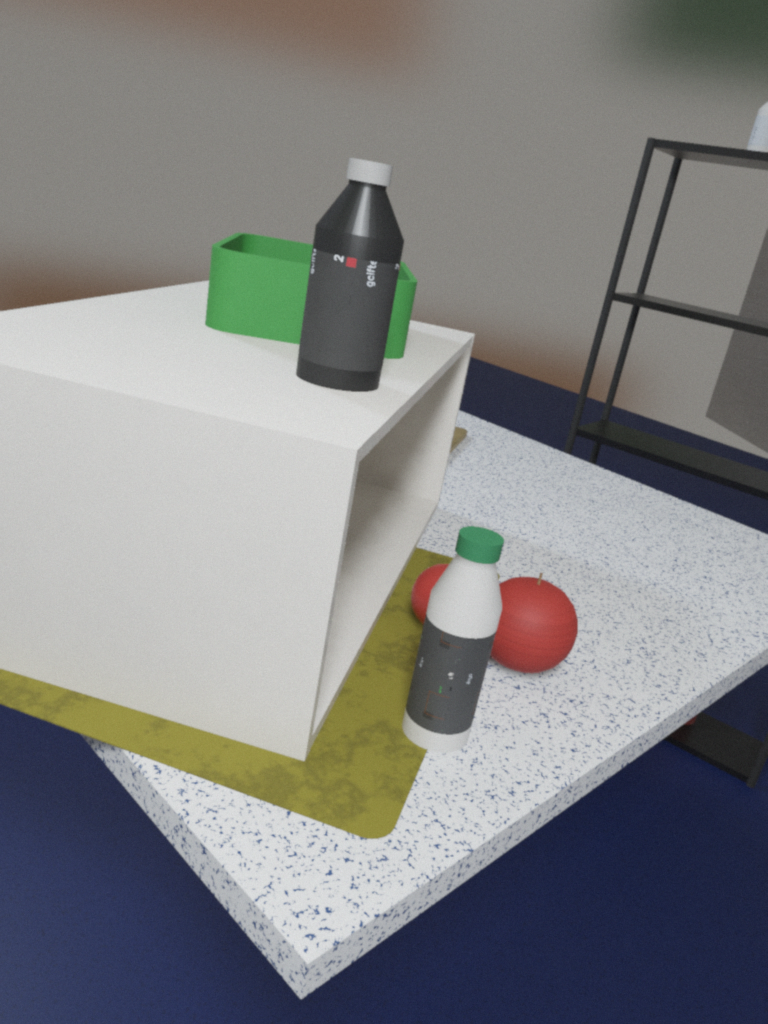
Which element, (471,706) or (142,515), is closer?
(142,515)

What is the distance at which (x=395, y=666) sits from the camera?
25.75 inches

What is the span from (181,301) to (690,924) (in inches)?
51.74

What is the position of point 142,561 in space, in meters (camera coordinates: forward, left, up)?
(0.508, 0.151, -0.031)

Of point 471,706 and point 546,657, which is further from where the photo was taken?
point 546,657

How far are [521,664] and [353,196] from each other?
0.374 m

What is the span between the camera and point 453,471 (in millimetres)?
1153

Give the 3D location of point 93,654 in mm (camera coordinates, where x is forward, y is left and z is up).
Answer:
(542, 193, -95)

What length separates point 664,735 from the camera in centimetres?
67.5

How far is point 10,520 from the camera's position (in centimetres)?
52.1

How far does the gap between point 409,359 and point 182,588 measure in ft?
1.047

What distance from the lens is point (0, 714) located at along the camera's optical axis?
5.204 ft

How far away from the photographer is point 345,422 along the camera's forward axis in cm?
50.0

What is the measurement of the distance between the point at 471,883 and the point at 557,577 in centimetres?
77.4

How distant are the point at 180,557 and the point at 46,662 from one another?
138 millimetres

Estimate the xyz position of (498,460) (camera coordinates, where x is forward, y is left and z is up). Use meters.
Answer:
(1.242, -0.175, 0.079)

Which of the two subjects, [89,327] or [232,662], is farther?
[89,327]

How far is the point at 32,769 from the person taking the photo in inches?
57.73

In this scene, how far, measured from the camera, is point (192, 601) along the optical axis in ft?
1.672

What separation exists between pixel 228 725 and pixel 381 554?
32.0 cm

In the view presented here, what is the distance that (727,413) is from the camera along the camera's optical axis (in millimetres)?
5350

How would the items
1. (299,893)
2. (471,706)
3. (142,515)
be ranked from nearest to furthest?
(299,893), (142,515), (471,706)

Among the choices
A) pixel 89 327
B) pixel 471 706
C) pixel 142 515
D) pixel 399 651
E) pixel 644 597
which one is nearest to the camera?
pixel 142 515
